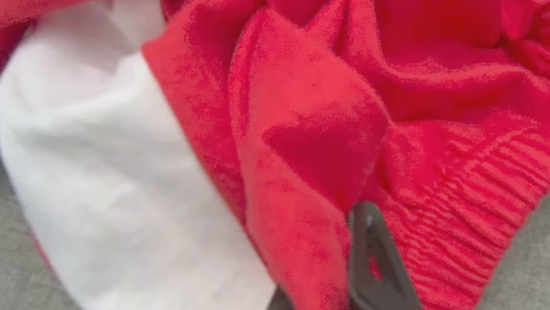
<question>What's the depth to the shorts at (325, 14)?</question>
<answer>4.2 inches</answer>
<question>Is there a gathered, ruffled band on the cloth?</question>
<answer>Yes, there is.</answer>
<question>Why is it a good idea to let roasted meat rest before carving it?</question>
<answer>Resting helps the meat hold on to its juices when it is cut.</answer>
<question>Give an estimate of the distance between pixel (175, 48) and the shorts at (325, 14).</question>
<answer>1.3 inches</answer>
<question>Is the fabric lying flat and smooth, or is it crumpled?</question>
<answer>Crumpled</answer>
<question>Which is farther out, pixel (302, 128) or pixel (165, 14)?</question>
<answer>pixel (165, 14)</answer>
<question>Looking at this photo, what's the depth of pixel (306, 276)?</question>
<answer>2.9 inches</answer>
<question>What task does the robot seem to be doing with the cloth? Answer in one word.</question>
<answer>Folding</answer>
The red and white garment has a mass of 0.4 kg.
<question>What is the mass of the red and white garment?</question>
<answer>0.4 kg</answer>
